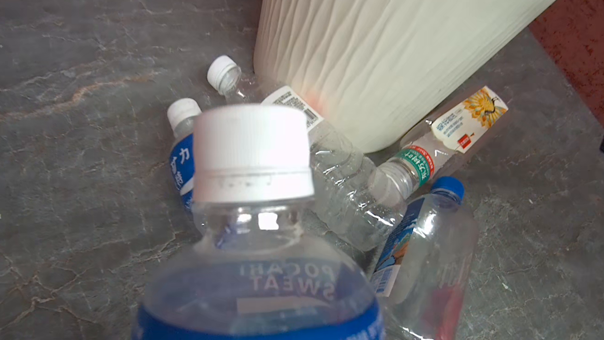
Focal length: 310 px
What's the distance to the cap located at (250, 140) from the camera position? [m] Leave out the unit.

0.07

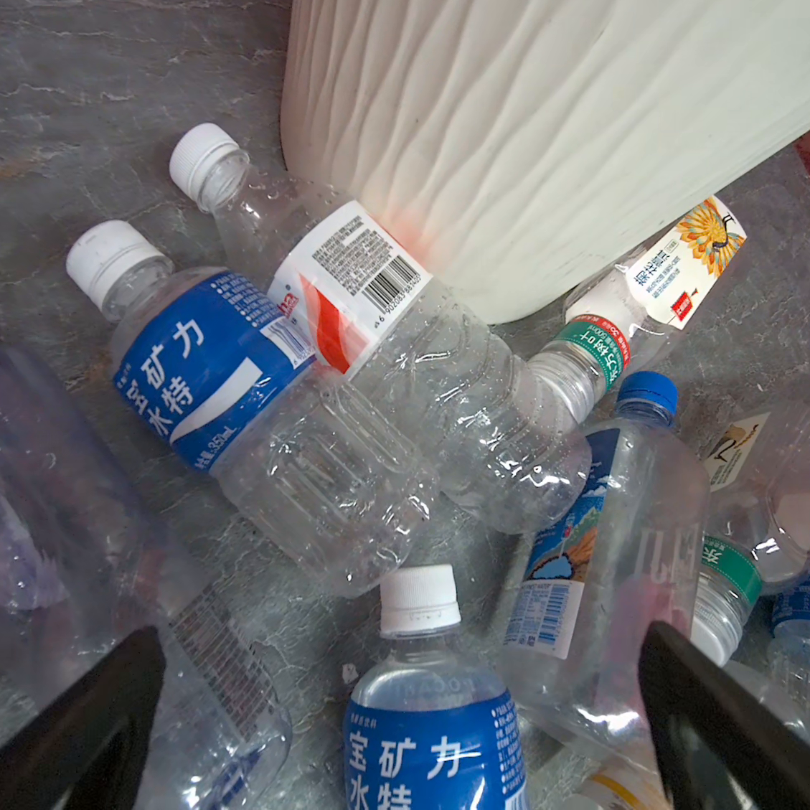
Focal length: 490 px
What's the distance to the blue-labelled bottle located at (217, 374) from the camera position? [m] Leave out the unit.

0.16

